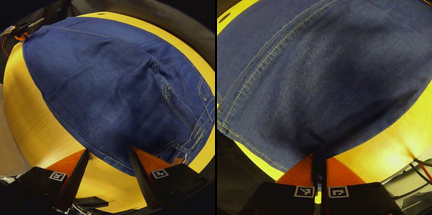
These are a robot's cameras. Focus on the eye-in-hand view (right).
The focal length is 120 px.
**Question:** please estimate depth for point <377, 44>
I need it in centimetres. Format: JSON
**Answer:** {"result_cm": 10.8}

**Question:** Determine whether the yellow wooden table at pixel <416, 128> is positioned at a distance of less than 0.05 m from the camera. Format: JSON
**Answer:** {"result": false}

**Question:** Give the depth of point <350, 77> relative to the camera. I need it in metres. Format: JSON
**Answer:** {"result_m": 0.119}

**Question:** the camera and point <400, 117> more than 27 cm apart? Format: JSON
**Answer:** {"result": false}

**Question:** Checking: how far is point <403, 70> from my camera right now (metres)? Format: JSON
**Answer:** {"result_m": 0.108}

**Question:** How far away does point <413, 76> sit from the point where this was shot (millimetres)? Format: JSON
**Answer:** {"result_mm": 106}

